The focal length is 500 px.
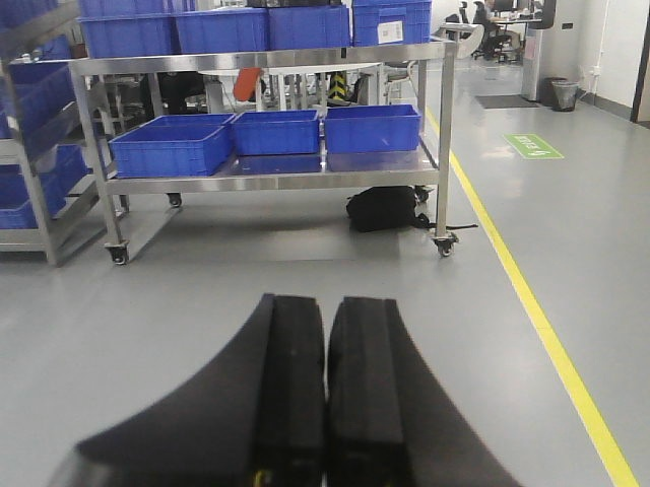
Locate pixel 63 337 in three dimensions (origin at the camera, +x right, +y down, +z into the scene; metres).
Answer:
(-0.874, 0.398, 1.693)

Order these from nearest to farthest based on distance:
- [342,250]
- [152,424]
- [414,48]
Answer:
1. [152,424]
2. [414,48]
3. [342,250]

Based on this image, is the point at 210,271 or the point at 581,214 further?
the point at 581,214

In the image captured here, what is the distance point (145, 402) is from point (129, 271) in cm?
81.9

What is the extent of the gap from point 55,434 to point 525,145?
3418 millimetres

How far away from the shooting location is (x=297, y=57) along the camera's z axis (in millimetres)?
1843

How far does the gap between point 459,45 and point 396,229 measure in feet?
2.939

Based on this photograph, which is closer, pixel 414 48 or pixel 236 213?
pixel 414 48

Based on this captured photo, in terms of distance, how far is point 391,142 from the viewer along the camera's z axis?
230.6cm

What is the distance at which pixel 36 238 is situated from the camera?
212.6cm

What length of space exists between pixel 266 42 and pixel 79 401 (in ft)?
4.549

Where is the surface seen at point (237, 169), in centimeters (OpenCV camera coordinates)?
(-36.1, -21.4, 213.3)

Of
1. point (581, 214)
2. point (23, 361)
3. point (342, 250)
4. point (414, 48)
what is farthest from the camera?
point (581, 214)

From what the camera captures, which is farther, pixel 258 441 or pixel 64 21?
pixel 64 21

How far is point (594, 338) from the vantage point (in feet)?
5.267

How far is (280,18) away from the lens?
76.08 inches

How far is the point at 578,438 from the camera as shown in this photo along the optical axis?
124.1cm

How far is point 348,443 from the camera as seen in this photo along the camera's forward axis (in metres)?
0.071

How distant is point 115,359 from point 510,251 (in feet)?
5.263

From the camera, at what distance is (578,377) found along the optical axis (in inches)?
56.76

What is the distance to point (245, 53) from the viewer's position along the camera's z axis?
5.990ft

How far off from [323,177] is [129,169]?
31.89 inches

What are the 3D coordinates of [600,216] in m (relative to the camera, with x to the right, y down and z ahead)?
(1.360, -0.016, 2.483)
